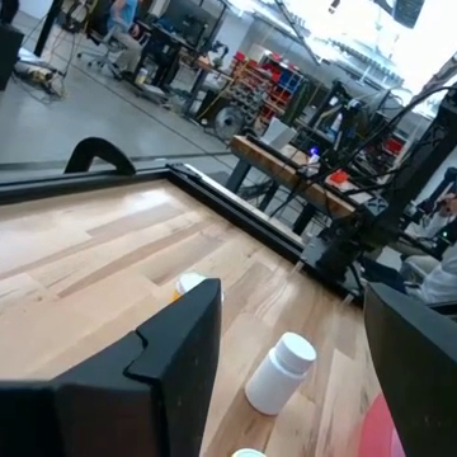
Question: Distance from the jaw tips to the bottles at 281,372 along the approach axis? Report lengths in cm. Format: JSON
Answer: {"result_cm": 20.4}

